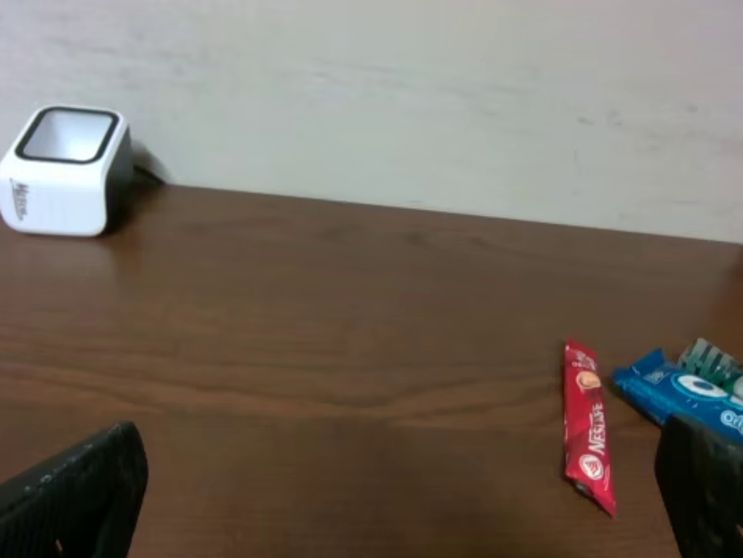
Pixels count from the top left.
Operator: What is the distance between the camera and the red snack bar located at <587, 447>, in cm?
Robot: 31.8 cm
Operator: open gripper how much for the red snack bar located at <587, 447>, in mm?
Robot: 26 mm
